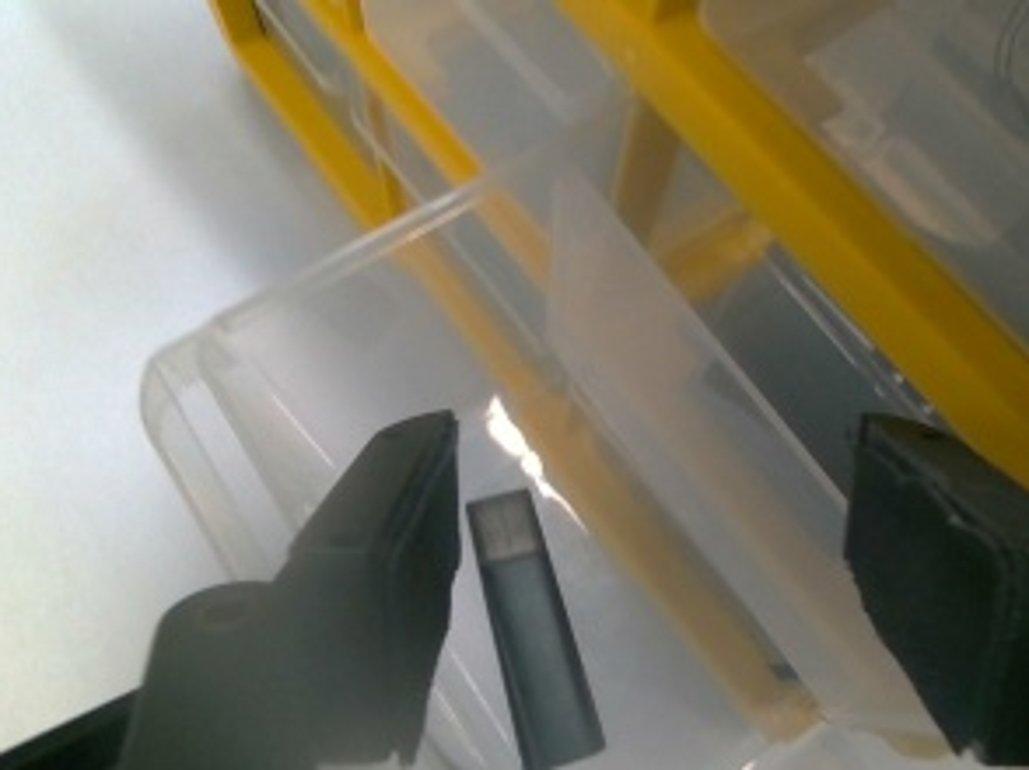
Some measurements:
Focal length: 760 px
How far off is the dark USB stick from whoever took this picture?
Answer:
17 cm
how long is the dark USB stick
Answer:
6 cm
